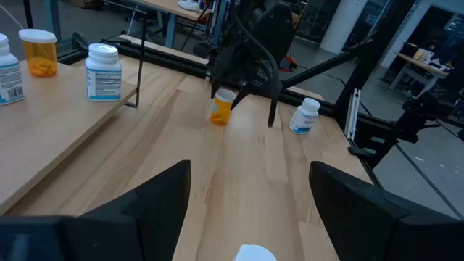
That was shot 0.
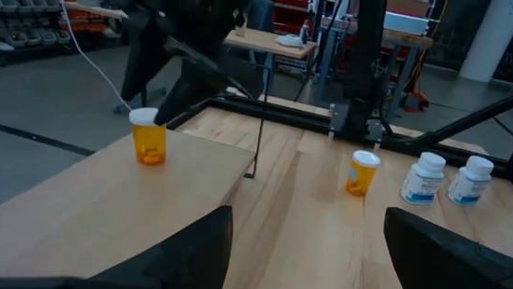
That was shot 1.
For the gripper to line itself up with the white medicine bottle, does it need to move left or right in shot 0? left
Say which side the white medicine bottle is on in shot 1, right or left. right
